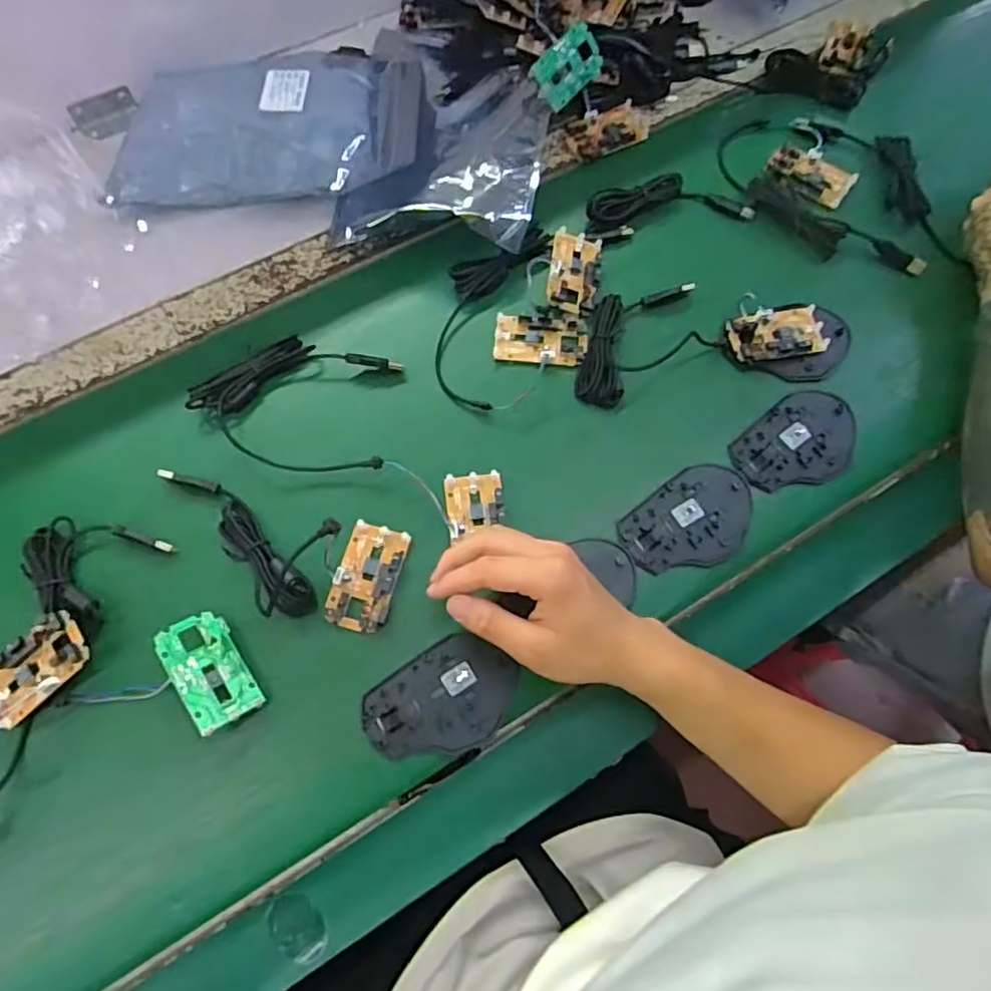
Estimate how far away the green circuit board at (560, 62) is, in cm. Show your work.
Endpoints: (538, 95), (597, 42)
Real span ≈ 7.4 cm
Span in the image = √((597 − 538)² + (95 − 42)²) = 79 px
Focal length ≈ 650 px
Depth = focal length × real span / span in the image = 650 × 7.4 / 79 = 60.9 cm
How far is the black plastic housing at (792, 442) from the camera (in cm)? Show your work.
Endpoints: (727, 447), (855, 447)
Real span ≈ 10.3 cm
Span in the image = 855 − 727 = 128 px
Depth = focal length × real span / span in the image = 650 × 10.3 / 128 = 52.3 cm
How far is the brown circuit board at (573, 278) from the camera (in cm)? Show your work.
Endpoints: (579, 234), (568, 313)
Real span ≈ 7.0 cm
Span in the image = √((579 − 568)² + (313 − 234)²) = 80 px
Depth = focal length × real span / span in the image = 650 × 7.0 / 80 = 56.9 cm
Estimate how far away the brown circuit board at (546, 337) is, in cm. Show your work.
Endpoints: (493, 336), (587, 343)
Real span ≈ 8.0 cm
Span in the image = √((587 − 493)² + (343 − 336)²) = 94 px
Depth = focal length × real span / span in the image = 650 × 8.0 / 94 = 55.3 cm
